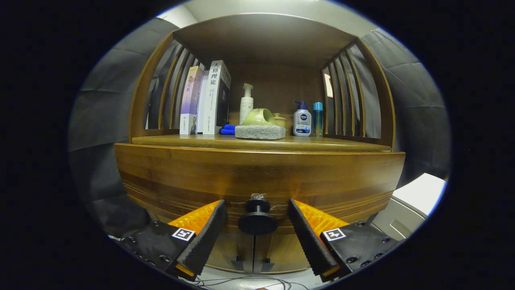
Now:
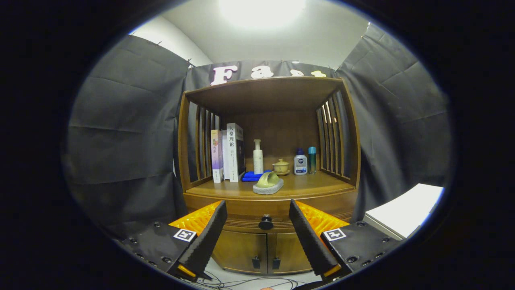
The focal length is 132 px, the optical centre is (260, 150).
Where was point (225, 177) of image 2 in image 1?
[197, 128]
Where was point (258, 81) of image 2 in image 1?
[258, 16]
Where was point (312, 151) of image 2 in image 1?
[318, 107]
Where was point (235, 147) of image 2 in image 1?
[217, 87]
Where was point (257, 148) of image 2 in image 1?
[247, 95]
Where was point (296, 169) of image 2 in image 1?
[296, 127]
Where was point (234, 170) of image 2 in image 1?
[211, 116]
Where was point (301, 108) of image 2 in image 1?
[304, 64]
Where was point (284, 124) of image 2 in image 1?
[283, 78]
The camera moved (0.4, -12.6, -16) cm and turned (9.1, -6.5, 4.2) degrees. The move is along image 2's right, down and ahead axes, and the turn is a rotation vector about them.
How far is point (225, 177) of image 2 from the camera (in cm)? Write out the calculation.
Same point in image 1: (197, 128)
Lens distortion: too large to triangulate
Depth by eye ≈ 53.4 cm
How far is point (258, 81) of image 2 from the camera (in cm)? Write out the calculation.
Same point in image 1: (258, 16)
Lens distortion: too large to triangulate
Depth by eye ≈ 36.6 cm
